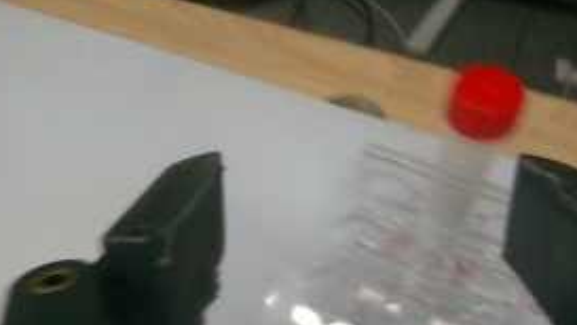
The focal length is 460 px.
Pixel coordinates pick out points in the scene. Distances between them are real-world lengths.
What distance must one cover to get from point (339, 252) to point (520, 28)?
147.2 cm

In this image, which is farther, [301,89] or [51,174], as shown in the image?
[301,89]

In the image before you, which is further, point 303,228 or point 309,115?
point 309,115

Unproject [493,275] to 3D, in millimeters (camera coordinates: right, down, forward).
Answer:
(96, 53, 209)

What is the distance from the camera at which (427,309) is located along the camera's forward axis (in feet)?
0.664

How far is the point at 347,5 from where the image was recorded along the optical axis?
5.241 ft

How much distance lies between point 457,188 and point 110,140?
0.765ft

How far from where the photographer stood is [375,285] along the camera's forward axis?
0.219m

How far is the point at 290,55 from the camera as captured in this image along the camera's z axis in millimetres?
386

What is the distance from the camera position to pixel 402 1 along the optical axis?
5.179 ft

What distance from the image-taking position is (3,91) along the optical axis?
1.140 feet

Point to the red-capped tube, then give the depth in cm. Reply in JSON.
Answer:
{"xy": [482, 129], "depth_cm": 12.1}

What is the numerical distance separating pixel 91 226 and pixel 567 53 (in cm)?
146.7

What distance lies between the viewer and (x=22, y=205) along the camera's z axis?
273 mm

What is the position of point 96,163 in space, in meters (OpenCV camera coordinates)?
(-0.118, 0.001, 0.291)

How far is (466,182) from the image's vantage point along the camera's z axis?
14.2cm

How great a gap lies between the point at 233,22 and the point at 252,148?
0.187 meters

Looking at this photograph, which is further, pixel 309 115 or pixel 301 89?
pixel 301 89
